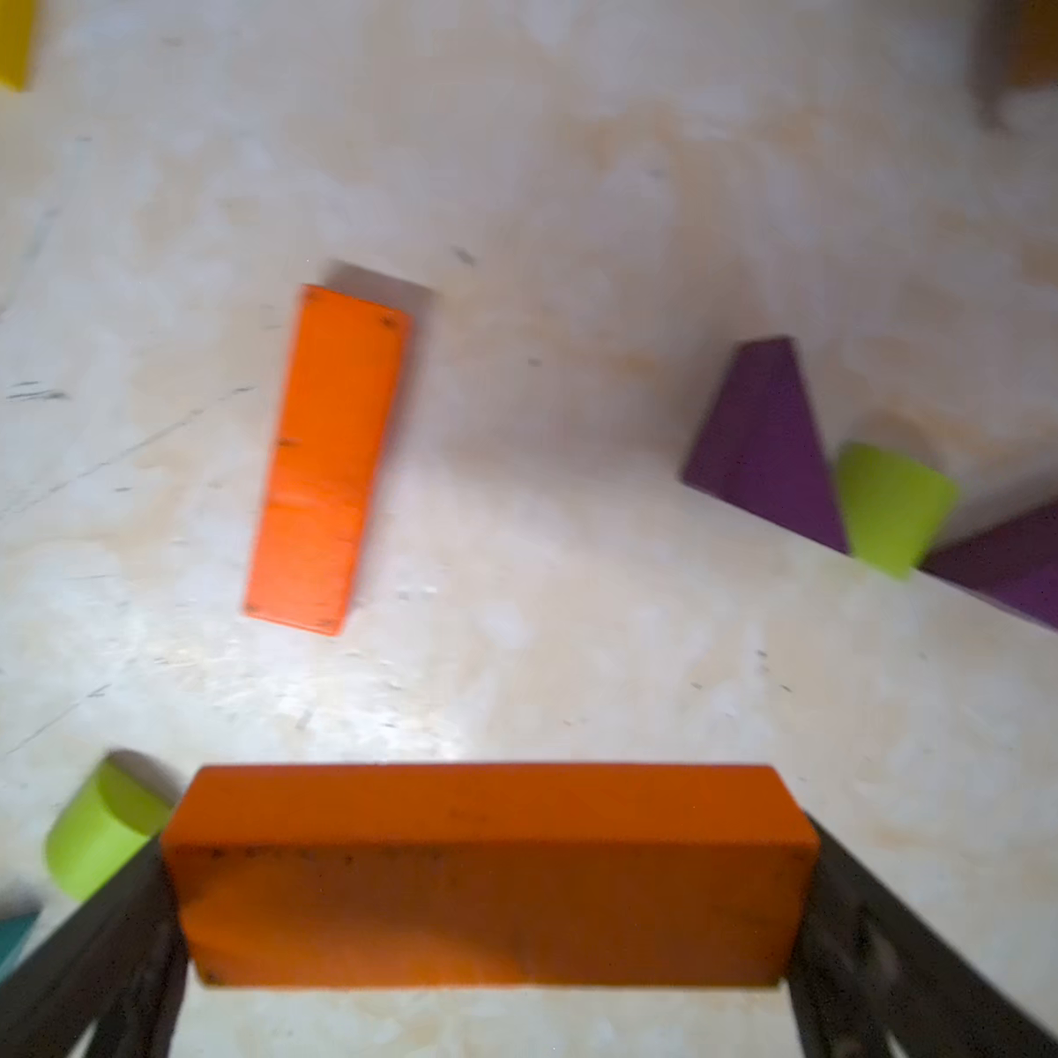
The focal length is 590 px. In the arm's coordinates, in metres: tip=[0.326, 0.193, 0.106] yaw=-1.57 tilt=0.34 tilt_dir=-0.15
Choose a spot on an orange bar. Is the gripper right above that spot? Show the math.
Orange bar: at (481, 905)
Where the gripper would land: (462, 862)
Error right in the image ≈ 0.002 m
Error up in the image ≈ 0.002 m
Image right, in the arm's axes = (cos(yaw), sin(yaw)) = (cos(-1.57), sin(-1.57)) = (0.001, -1.000)
Image up, in the arm's axes = (-sin(yaw), cos(yaw)) = (1.000, 0.001)
Move = error right · image right + error up · image up = 0.002 · (0.001, -1.000) + 0.002 · (1.000, 0.001) = (0.002, -0.002) m
New position = tip + move = (0.326, 0.193) + (0.002, -0.002) = (0.328, 0.191) m
Distance to move = √(0.002² + (-0.002)²) = 0.003 m
Lined up (within 0.02 m)? 0.003 < 0.02, so yes
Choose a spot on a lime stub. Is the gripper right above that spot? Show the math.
Lime stub: at (896, 509)
Where the gripper would land: (462, 862)
Error right in the image ≈ 0.130 m
Error up in the image ≈ 0.046 m
Image right, in the arm's axes = (cos(yaw), sin(yaw)) = (cos(-1.57), sin(-1.57)) = (0.001, -1.000)
Image up, in the arm's axes = (-sin(yaw), cos(yaw)) = (1.000, 0.001)
Move = error right · image right + error up · image up = 0.130 · (0.001, -1.000) + 0.046 · (1.000, 0.001) = (0.046, -0.130) m
New position = tip + move = (0.326, 0.193) + (0.046, -0.130) = (0.372, 0.063) m
Distance to move = √(0.046² + (-0.130)²) = 0.138 m
Lined up (within 0.02 m)? 0.138 ≥ 0.02, so no
